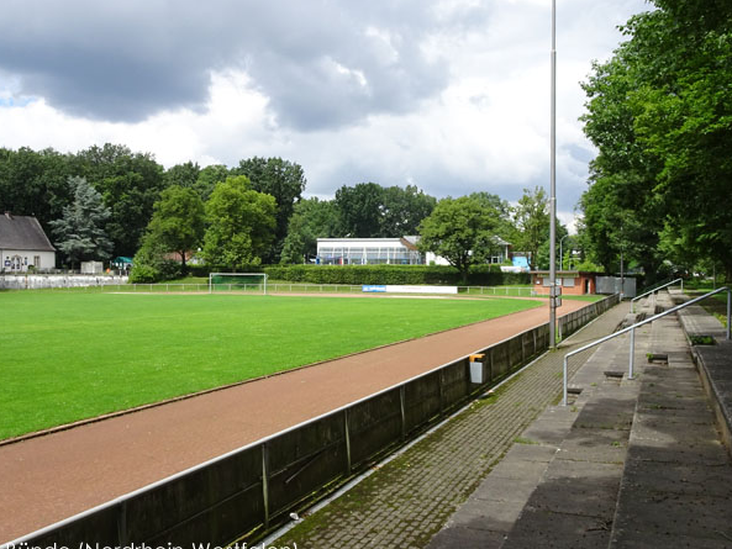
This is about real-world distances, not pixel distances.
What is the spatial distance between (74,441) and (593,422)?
7817 mm

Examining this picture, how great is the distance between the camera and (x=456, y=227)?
244 feet

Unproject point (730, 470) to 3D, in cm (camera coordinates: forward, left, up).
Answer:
(660, -362, -196)

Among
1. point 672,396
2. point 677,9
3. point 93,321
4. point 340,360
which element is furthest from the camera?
point 93,321

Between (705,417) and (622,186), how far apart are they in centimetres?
3382

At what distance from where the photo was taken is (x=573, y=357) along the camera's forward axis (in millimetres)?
20261

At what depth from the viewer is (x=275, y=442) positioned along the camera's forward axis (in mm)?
6414

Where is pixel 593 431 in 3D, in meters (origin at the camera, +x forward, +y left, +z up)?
(9.29, -3.22, -2.24)

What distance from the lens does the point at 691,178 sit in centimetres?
2999

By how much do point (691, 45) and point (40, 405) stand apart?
18731 mm

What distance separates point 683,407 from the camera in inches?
381

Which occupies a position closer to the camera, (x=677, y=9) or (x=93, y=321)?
(x=677, y=9)

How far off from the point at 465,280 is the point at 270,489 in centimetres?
7183

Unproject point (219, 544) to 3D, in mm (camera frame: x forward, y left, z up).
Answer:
(5601, 1321, -2426)

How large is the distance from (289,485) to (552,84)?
756 inches

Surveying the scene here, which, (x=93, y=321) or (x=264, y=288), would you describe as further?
(x=264, y=288)

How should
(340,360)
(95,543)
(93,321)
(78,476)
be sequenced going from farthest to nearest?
(93,321) → (340,360) → (78,476) → (95,543)

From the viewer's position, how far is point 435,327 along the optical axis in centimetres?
2831

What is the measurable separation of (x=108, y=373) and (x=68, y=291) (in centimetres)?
5777

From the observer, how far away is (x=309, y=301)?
51.2 meters

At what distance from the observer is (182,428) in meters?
10.1

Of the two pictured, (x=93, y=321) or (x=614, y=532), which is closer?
(x=614, y=532)

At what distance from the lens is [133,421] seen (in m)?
10.5
